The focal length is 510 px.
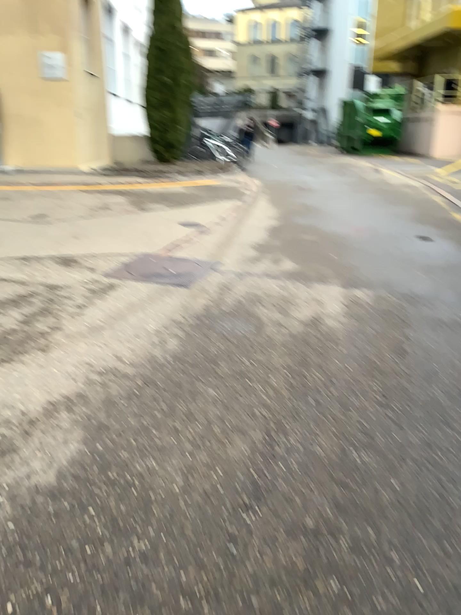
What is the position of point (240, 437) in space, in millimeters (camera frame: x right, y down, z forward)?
(47, 606, 2264)

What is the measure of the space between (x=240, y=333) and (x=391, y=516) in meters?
1.67

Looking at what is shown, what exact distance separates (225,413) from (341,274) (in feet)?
8.25

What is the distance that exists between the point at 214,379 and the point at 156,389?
1.04 ft

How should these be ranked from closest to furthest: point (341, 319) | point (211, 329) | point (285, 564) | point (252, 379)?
point (285, 564) → point (252, 379) → point (211, 329) → point (341, 319)

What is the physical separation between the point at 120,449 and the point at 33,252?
11.0 feet

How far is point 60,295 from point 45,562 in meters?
2.55

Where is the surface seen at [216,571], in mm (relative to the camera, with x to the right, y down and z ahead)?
(-42, 843, 1586)

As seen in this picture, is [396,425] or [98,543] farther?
[396,425]

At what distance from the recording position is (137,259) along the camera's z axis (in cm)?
493

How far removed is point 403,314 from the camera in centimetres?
375

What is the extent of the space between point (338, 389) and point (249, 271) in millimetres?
2154

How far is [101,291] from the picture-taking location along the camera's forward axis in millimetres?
4051

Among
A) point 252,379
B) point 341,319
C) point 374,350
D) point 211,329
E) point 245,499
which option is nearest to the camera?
point 245,499

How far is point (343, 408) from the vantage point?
2521mm

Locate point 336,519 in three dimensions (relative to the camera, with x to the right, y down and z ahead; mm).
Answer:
(385, 787, 1839)

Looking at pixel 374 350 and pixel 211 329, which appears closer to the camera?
pixel 374 350

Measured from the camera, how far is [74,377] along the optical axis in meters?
2.75

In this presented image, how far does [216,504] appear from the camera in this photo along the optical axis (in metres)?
1.87

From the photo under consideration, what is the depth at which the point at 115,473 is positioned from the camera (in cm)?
202

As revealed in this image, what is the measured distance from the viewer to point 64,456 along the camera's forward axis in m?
2.12

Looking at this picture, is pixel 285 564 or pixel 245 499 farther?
pixel 245 499

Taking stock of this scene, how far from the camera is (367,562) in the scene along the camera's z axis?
1653 mm
